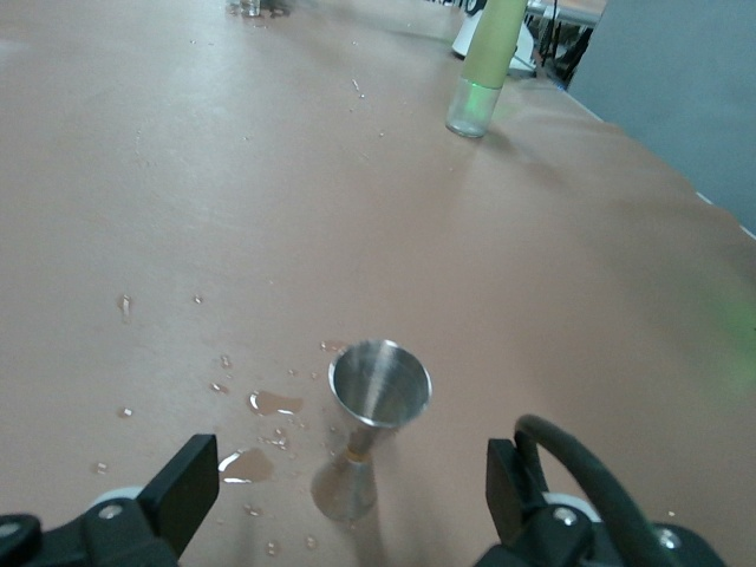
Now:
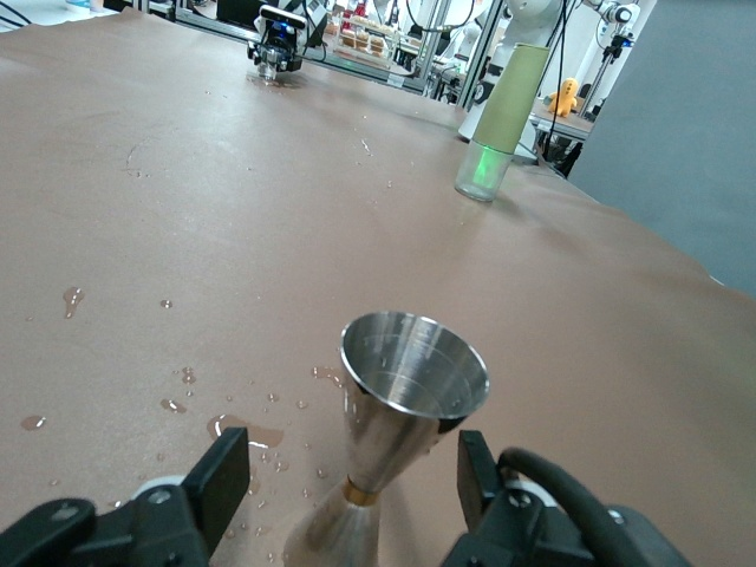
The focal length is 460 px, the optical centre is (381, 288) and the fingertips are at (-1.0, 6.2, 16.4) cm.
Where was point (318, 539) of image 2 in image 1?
[331, 483]
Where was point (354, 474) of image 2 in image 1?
[351, 443]
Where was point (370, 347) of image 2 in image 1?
[351, 366]
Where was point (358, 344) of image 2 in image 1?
[343, 364]
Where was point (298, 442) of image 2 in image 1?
[314, 406]
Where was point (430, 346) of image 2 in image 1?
[395, 361]
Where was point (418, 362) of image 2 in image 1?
[388, 370]
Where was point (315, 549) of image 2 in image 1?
[331, 489]
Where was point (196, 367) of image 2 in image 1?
[231, 354]
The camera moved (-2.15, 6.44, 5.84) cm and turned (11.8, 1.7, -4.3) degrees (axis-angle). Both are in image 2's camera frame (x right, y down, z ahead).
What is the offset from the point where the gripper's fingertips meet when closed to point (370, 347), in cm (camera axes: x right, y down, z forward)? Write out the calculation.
Match in image 1: (351, 366)
Lens distortion: small
Without the rotation = (351, 366) rotated by (-11.8, -1.7, 4.3) degrees = (325, 466)
Disparity in y = 466 - 347 = 119 px
Pixels from centre = 466 - 288 = 178 px
Depth = (focal length · move down - pixels from centre · move ahead) / disparity = (460 · 6.44 - 178 · 5.84) / 119 = (2962.4 - 1039.52) / 119 = 1922.88 / 119 = 16.2 cm
Right of the camera = (x - centre x) · depth / focal length = (370 - 381) · 16.2 / 460 = -0.4 cm
Down from the camera = (y - centre y) · depth / focal length = (347 - 288) · 16.2 / 460 = 2.1 cm
From the fingertips = (right, down, depth) - fingertips = (-0.4, 2.1, 16.2) - (-1.0, 6.2, 16.4) = (0.6, -4.1, -0.2) cm
Between the fingers? no
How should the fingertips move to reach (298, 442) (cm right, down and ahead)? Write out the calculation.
Match in image 1: (314, 406)
Lens distortion: small
Without the rotation = (314, 406) rotated by (-11.8, -1.7, 4.3) degrees = (281, 509)
Disparity in y = 509 - 442 = 67 px
Pixels from centre = 509 - 288 = 221 px
Depth = (focal length · move down - pixels from centre · move ahead) / disparity = (460 · 6.44 - 221 · 5.84) / 67 = (2962.4 - 1290.64) / 67 = 1671.76 / 67 = 25.0 cm
Right of the camera = (x - centre x) · depth / focal length = (298 - 381) · 25.0 / 460 = -4.5 cm
Down from the camera = (y - centre y) · depth / focal length = (442 - 288) · 25.0 / 460 = 8.4 cm
From the fingertips = (right, down, depth) - fingertips = (-4.5, 8.4, 25.0) - (-1.0, 6.2, 16.4) = (-3.5, 2.2, 8.6) cm
Between the fingers? no
